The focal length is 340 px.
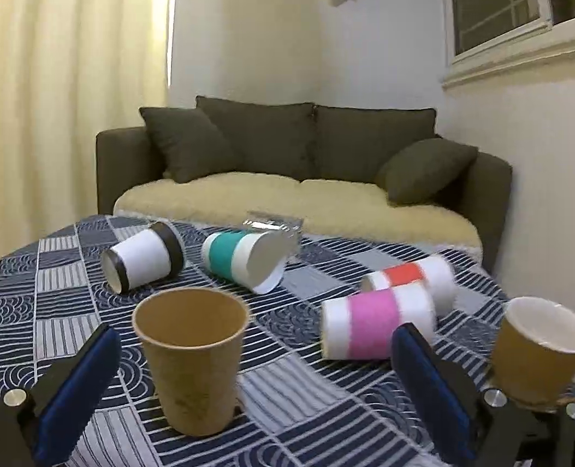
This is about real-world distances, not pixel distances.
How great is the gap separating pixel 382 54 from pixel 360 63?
0.394 feet

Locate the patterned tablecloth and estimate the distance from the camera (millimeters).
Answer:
(312, 463), 176 millimeters

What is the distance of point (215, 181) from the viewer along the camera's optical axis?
117.2 centimetres

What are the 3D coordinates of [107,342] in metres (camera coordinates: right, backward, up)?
(-0.059, -0.096, -0.036)

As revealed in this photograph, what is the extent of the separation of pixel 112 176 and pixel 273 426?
102.7cm

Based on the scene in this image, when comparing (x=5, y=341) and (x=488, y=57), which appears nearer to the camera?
(x=5, y=341)

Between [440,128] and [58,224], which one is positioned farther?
[440,128]

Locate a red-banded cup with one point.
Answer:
[411,276]

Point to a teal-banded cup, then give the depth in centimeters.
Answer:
(247, 259), 37.4 centimeters

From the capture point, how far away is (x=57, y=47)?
853 millimetres

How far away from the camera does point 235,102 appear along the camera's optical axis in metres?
1.419

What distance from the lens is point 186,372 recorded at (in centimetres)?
16.7

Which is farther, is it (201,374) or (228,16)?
(228,16)

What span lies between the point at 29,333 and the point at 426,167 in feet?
3.495

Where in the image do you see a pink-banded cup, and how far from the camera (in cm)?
(375, 327), 26.4 cm

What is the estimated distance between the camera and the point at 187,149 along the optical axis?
113.9cm

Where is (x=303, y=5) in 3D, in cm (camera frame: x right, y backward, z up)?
(10.6, -136.9, 111.4)

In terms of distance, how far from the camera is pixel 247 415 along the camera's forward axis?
0.217 metres

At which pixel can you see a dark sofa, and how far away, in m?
(301, 169), 1.435 m

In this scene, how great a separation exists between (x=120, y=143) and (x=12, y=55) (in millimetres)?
505

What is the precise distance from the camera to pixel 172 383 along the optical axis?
0.172 meters

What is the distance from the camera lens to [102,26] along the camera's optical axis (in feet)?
3.495

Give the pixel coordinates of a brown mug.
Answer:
(541,354)
